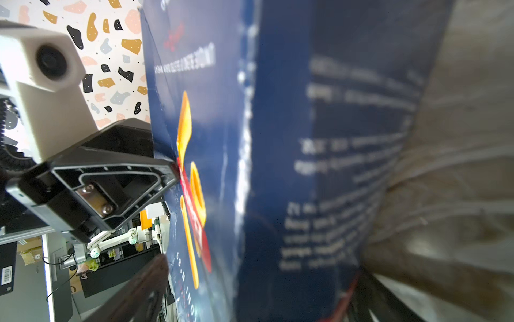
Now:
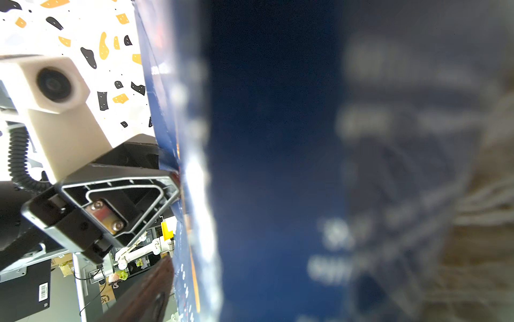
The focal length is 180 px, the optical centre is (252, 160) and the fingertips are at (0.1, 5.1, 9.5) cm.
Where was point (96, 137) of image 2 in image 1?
[84, 119]
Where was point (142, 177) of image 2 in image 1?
[141, 164]
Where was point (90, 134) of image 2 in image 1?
[79, 116]
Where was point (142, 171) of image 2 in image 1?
[140, 159]
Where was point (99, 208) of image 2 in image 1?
[90, 191]
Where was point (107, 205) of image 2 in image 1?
[98, 189]
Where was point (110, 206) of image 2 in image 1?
[101, 190]
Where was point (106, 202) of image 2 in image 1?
[97, 185]
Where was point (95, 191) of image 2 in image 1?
[89, 174]
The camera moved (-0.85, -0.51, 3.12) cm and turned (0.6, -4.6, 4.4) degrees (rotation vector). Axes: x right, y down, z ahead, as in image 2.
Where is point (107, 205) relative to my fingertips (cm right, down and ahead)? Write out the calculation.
Same point in image 1: (98, 189)
Lens distortion: small
With the camera's turn undone = (98, 189) rotated by (-0.6, 4.6, -4.4) degrees = (124, 200)
Parallax in x = 124 − 107 = 17 px
Pixels from centre = 124 − 252 = -128 px
Depth = (focal length × move right − pixels from centre × move ahead) ÷ parallax = (180 × (-0.85) − (-128) × 3.12) ÷ 17 = (-153 − (-399.36)) ÷ 17 = 246.36 ÷ 17 = 14.5 cm
Right of the camera ≈ -11.7 cm
Down from the camera ≈ 3.4 cm
Offset = (right, down, depth) − fingertips = (-11.7, 3.4, 14.5) − (0.1, 5.1, 9.5) = (-11.8, -1.7, 5.0) cm
Between the fingers? no
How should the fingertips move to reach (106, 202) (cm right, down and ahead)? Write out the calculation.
Same point in image 1: (97, 185)
Lens distortion: small
With the camera's turn undone = (97, 185) rotated by (-0.6, 4.6, -4.4) degrees = (123, 196)
Parallax in x = 123 − 106 = 17 px
Pixels from centre = 123 − 252 = -129 px
Depth = (focal length × move right − pixels from centre × move ahead) ÷ parallax = (180 × (-0.85) − (-129) × 3.12) ÷ 17 = (-153 − (-402.48)) ÷ 17 = 249.48 ÷ 17 = 14.7 cm
Right of the camera ≈ -12.0 cm
Down from the camera ≈ 3.2 cm
Offset = (right, down, depth) − fingertips = (-12.0, 3.2, 14.7) − (0.1, 5.1, 9.5) = (-12.1, -1.9, 5.2) cm
Between the fingers? no
